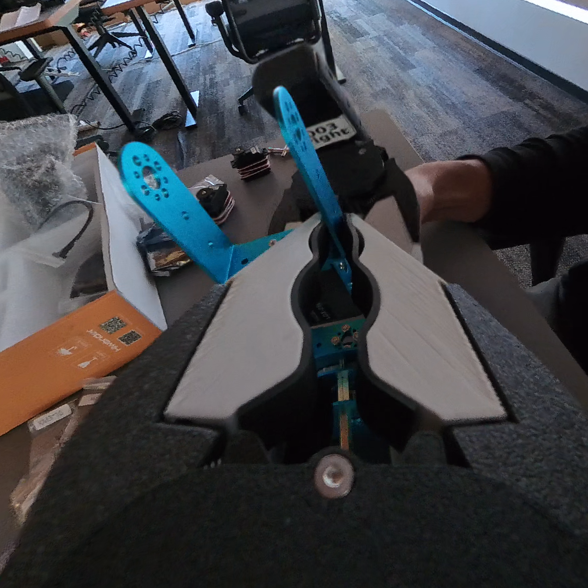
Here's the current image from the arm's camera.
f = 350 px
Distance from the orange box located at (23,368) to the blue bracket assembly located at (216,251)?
Approximately 27.9cm
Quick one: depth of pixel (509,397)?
Approximately 6.5cm
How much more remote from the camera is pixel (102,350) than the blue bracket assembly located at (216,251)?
Approximately 21.0cm
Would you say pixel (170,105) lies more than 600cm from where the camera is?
No
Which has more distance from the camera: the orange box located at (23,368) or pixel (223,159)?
Pixel (223,159)
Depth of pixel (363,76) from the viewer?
Approximately 217.3cm
